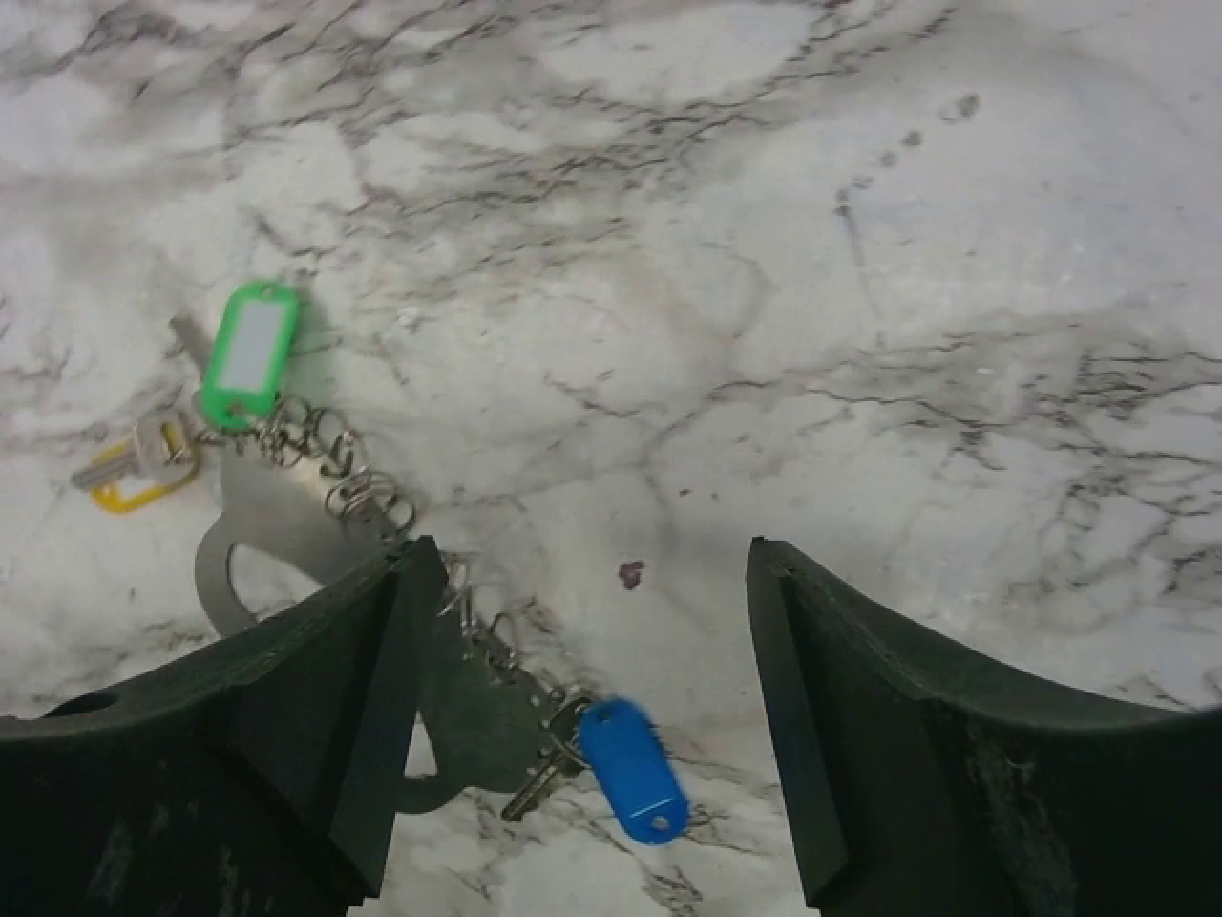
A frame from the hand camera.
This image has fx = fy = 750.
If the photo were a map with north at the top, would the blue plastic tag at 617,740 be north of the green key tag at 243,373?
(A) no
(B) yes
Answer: A
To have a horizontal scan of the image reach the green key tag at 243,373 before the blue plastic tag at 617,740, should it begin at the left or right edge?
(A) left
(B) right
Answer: A
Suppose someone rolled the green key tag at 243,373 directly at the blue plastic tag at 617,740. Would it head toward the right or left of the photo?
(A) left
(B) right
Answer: B
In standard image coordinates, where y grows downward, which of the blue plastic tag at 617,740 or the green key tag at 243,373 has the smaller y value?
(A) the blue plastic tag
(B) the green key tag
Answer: B
